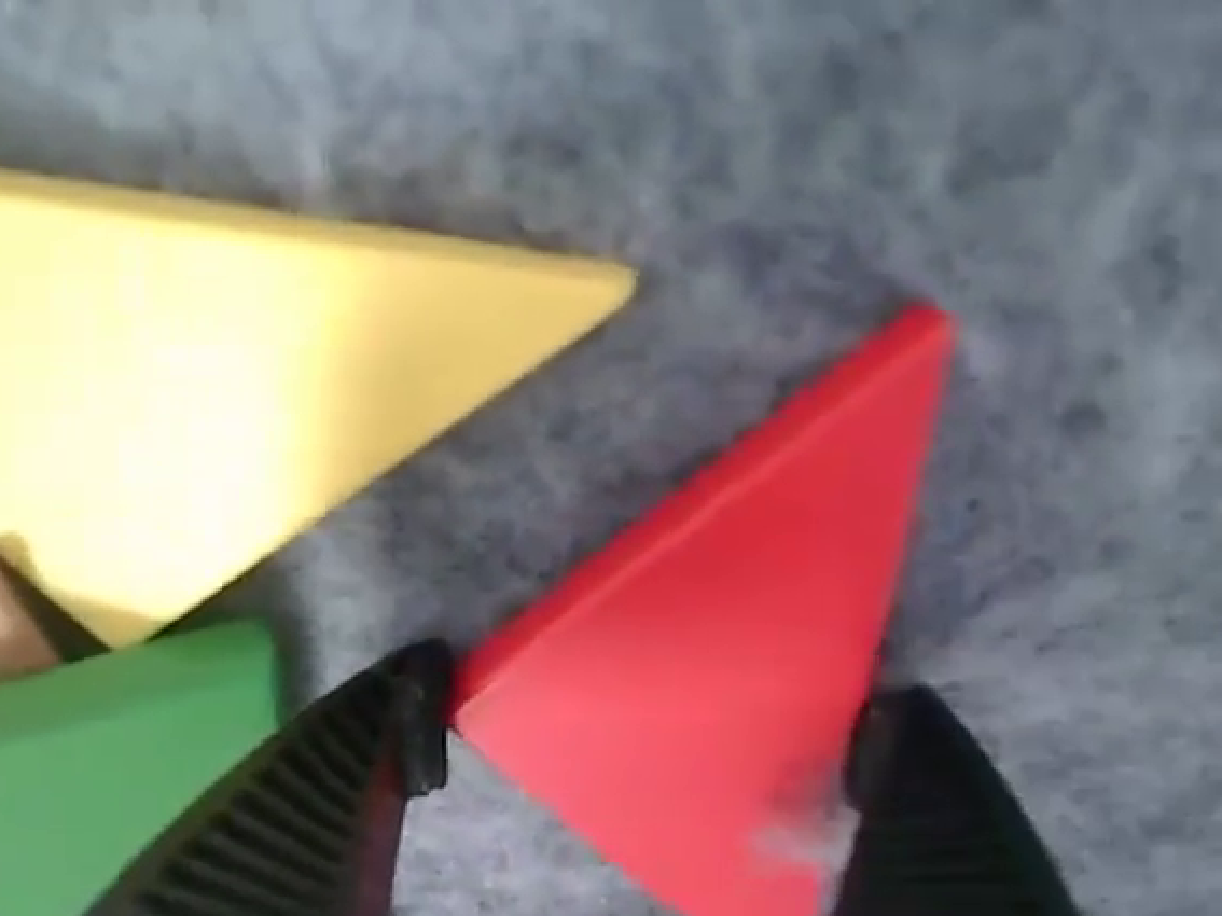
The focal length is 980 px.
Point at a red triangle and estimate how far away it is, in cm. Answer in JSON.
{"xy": [707, 626], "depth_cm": 10.6}
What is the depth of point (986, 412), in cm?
9.9
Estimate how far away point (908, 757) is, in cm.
10.0
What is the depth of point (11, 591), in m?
0.103
